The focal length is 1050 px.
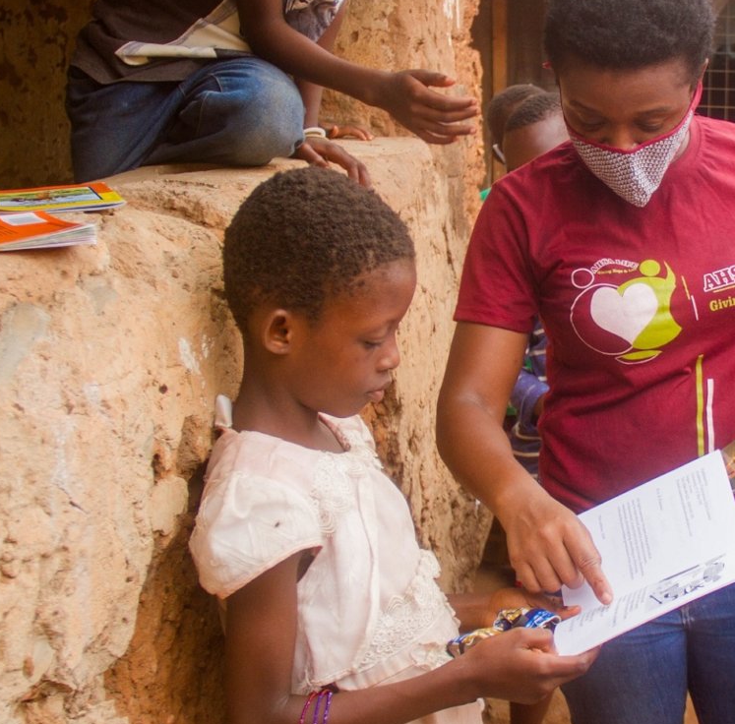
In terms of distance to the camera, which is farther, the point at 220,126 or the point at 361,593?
the point at 220,126

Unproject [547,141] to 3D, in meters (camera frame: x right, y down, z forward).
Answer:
(0.58, -0.71, 3.39)

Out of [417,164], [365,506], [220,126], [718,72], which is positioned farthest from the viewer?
[718,72]

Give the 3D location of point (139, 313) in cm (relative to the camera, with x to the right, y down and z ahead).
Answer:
(-31, -7, 144)

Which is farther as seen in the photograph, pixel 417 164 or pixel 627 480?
pixel 417 164

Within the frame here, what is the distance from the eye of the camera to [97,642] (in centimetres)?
135

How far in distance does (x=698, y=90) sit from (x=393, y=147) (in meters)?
1.38

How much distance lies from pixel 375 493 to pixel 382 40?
6.98 ft

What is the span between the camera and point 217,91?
226cm

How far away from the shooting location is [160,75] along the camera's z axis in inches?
93.9

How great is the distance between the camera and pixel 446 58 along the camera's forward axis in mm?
3627

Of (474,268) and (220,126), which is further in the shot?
(220,126)

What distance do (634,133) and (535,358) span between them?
168 cm

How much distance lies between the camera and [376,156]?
107 inches

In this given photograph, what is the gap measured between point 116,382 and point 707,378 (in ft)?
3.05

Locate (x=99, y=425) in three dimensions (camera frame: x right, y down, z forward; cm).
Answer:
(-34, 8, 131)

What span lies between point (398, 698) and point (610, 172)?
86cm

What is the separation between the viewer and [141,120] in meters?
2.40

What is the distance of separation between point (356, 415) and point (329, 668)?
480mm

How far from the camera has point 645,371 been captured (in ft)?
5.52

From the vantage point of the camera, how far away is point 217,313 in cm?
168

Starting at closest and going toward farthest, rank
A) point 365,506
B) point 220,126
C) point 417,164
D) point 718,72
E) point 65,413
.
point 65,413, point 365,506, point 220,126, point 417,164, point 718,72

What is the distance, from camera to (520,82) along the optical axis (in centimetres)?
752
